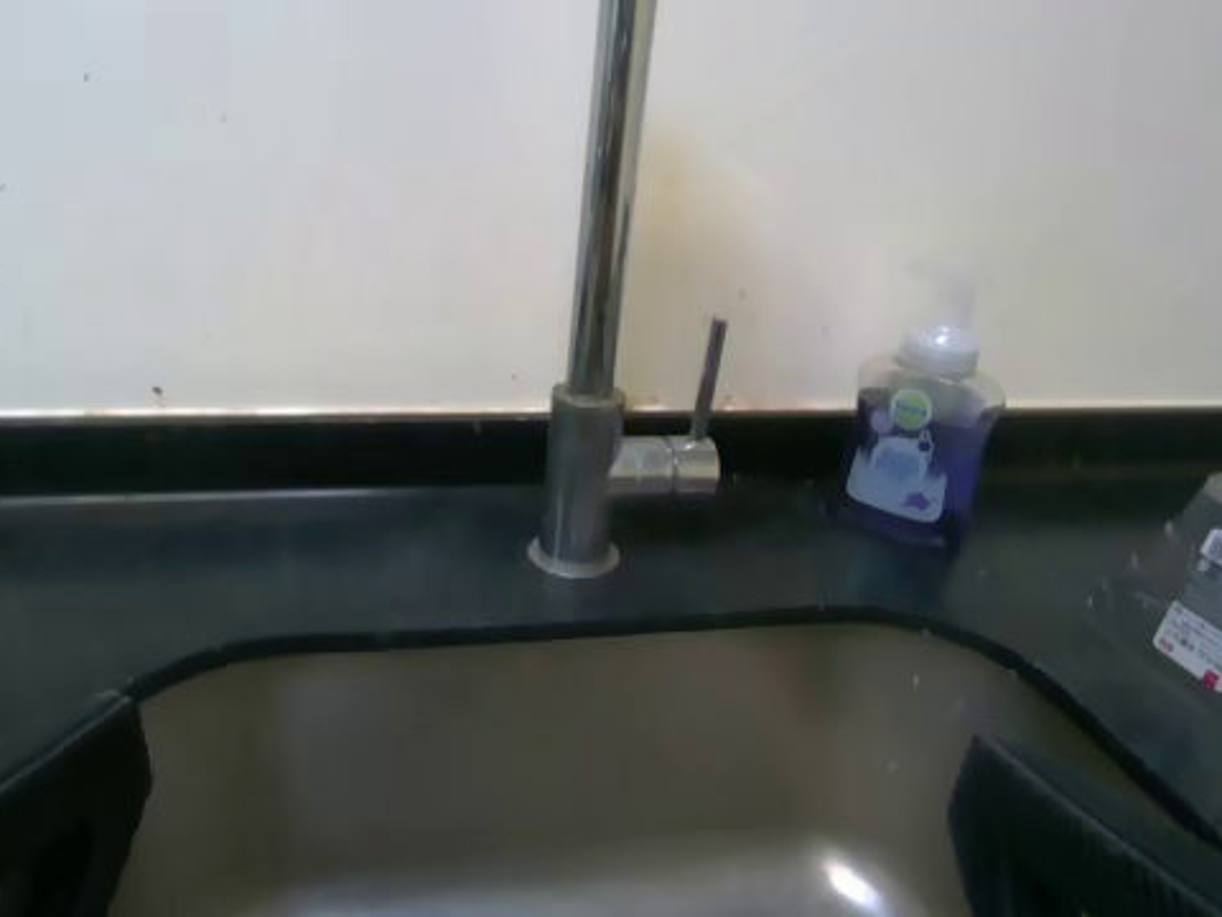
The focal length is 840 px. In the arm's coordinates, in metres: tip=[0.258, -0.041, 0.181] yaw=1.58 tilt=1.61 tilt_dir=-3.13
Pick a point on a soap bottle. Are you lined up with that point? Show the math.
Soap bottle: at (922, 436)
Spot straight below the gripper: below the picture
Offset right in the picture ≈ 0.208 m
Offset up in the picture ≈ 0.363 m
Picture right, in the arm's axes = (cos(yaw), sin(yaw)) = (cos(1.58), sin(1.58)) = (-0.009, 1.000)
Picture up, in the arm's axes = (-sin(yaw), cos(yaw)) = (-1.000, -0.009)
Move = offset right * picture right + offset up * picture up = 0.208 * (-0.009, 1.000) + 0.363 * (-1.000, -0.009) = (-0.365, 0.205) m
Goal = tip + move = (0.258, -0.041) + (-0.365, 0.205) = (-0.107, 0.164) m
Length of the move = sqrt((-0.365)^2 + 0.205^2) = 0.419 m
Lined up (within 0.02 m)? 0.419 >= 0.02, so no
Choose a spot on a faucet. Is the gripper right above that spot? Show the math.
Faucet: at (604, 304)
Spot straight below the gripper: below the picture
Offset right in the picture ≈ 0.021 m
Offset up in the picture ≈ 0.318 m
Picture right, in the arm's axes = (cos(yaw), sin(yaw)) = (cos(1.58), sin(1.58)) = (-0.009, 1.000)
Picture up, in the arm's axes = (-sin(yaw), cos(yaw)) = (-1.000, -0.009)
Move = offset right * picture right + offset up * picture up = 0.021 * (-0.009, 1.000) + 0.318 * (-1.000, -0.009) = (-0.318, 0.018) m
Goal = tip + move = (0.258, -0.041) + (-0.318, 0.018) = (-0.060, -0.023) m
Length of the move = sqrt((-0.318)^2 + 0.018^2) = 0.319 m
Lined up (within 0.02 m)? 0.319 >= 0.02, so no
